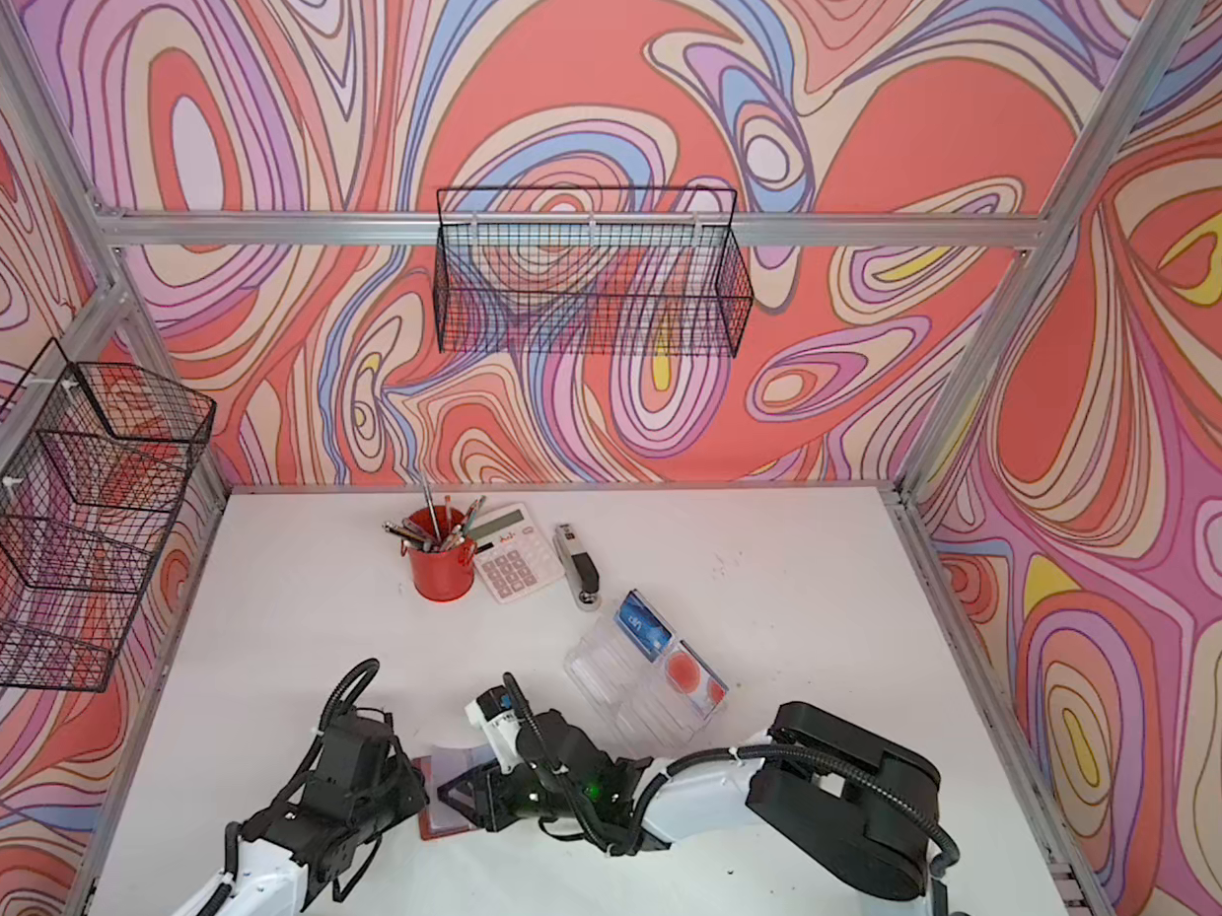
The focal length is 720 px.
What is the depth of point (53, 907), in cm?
83.5
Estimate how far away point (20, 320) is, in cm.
80.3
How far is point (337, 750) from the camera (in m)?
0.665
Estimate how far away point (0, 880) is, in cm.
75.0
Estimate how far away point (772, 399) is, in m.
1.151
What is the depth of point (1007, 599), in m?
1.030
